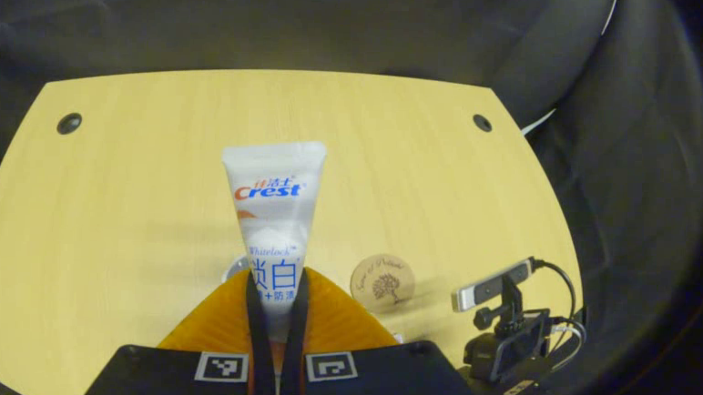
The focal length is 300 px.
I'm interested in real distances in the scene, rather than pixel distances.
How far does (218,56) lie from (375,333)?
63.6cm

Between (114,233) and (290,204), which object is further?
(114,233)

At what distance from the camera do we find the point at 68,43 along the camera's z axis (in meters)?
0.31

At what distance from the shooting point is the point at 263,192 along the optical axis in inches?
3.93

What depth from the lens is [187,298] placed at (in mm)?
322

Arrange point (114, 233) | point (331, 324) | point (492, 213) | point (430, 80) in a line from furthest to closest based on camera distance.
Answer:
point (430, 80) > point (492, 213) > point (114, 233) > point (331, 324)

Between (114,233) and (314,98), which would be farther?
(314,98)

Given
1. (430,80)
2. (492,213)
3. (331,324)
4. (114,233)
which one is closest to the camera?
(331,324)

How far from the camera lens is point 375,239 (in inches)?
17.77

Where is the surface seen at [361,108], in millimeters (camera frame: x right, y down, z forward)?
(27, -209, 584)

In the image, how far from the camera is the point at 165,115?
43.5 cm

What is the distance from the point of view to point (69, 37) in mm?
298

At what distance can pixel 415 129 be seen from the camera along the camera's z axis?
0.60 m

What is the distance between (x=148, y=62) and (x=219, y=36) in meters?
0.18

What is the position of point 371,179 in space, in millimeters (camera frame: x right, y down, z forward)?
(36, -34, 503)

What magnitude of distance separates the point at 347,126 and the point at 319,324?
0.49 metres

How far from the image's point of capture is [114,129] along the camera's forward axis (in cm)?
38.4

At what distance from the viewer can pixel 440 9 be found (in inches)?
19.28

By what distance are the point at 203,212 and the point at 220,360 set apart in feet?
1.20

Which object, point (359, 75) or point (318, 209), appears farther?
point (359, 75)

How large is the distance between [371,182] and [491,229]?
273 mm

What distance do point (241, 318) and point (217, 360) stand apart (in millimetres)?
33

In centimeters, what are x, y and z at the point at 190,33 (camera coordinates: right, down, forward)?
(-31.1, -37.4, 42.4)
